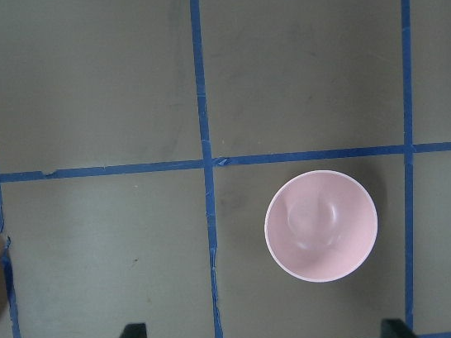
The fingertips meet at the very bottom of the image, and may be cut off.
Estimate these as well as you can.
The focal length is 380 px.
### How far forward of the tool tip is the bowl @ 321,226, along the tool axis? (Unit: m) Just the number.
0.287

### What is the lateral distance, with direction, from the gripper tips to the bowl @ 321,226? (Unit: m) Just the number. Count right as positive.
0.089

